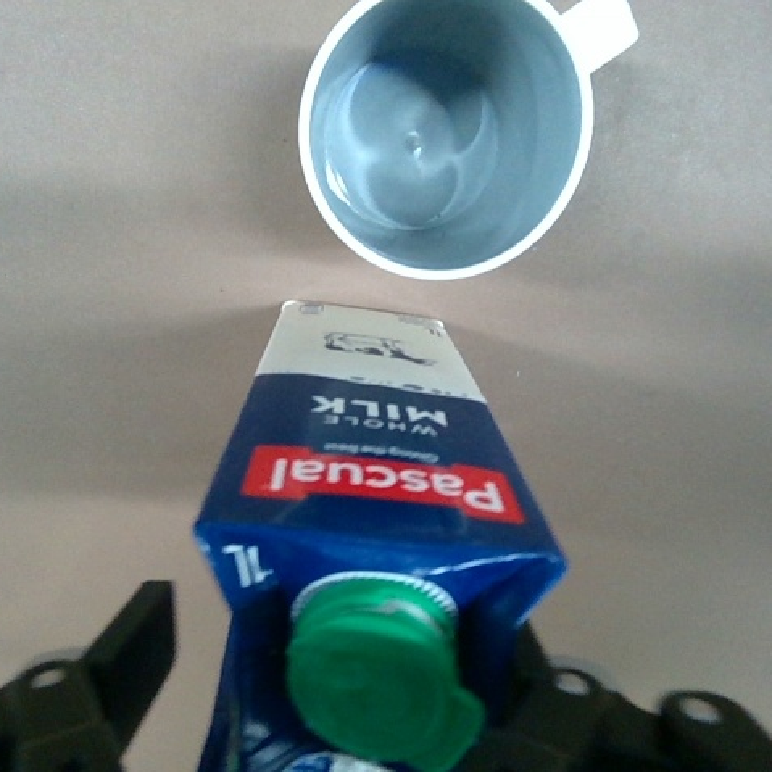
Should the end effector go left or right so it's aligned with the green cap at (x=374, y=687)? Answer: right
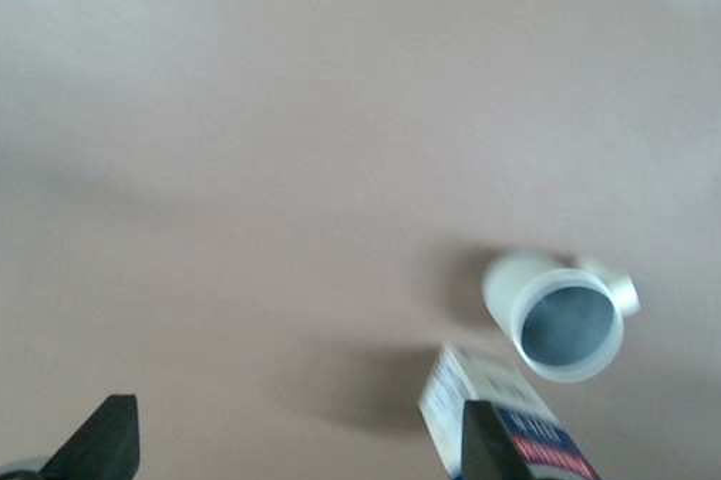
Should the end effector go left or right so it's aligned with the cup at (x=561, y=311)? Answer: right
